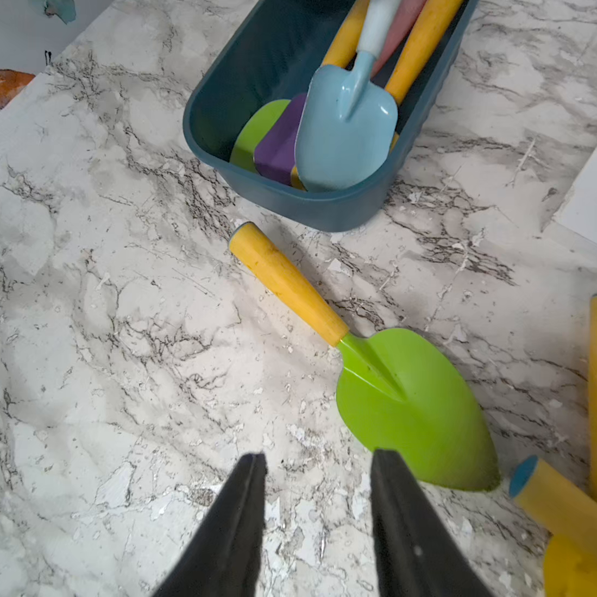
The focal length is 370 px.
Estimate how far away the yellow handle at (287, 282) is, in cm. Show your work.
Physical size ≈ 9.8 cm
Edge pixels: (236, 230), (342, 338)
Apparent size = √((342 − 236)² + (338 − 230)²) = 151 px
Distance = focal length × physical size ÷ apparent size = 370 × 9.8 ÷ 151 = 24.0 cm
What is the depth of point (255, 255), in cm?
24.8
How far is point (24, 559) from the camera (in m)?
0.237
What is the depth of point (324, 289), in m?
0.268
